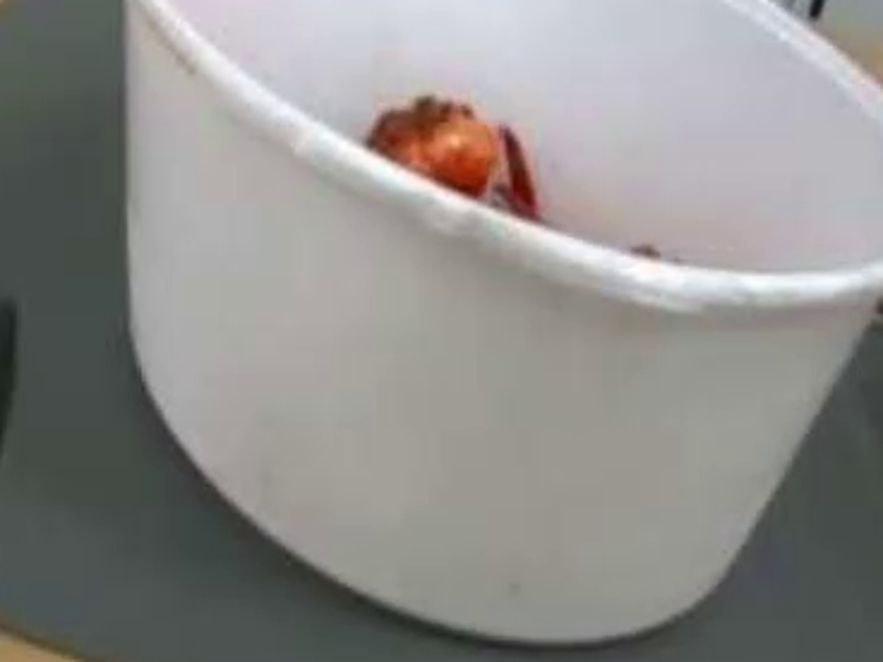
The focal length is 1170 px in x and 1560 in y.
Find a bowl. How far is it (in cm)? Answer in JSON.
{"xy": [495, 226], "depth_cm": 23.0}
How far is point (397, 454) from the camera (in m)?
0.268
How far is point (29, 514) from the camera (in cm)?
28.7
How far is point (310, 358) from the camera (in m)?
0.265
